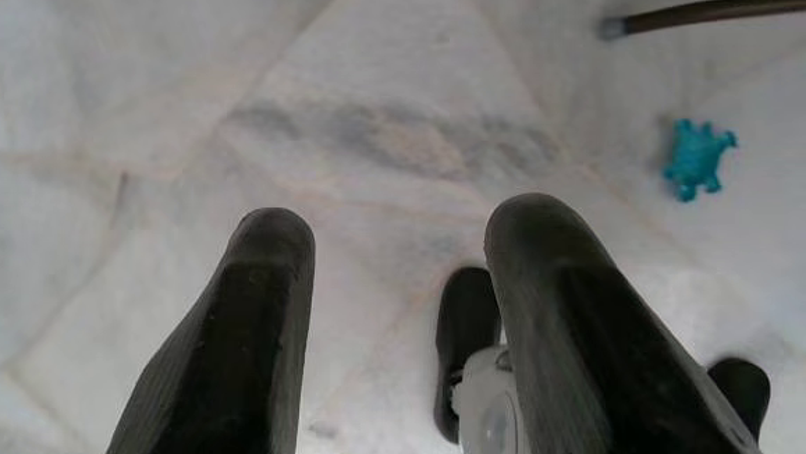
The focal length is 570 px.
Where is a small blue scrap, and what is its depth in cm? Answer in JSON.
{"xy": [699, 148], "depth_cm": 62.9}
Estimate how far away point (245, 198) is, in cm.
65.4
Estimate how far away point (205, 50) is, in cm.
66.6
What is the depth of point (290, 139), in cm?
65.5
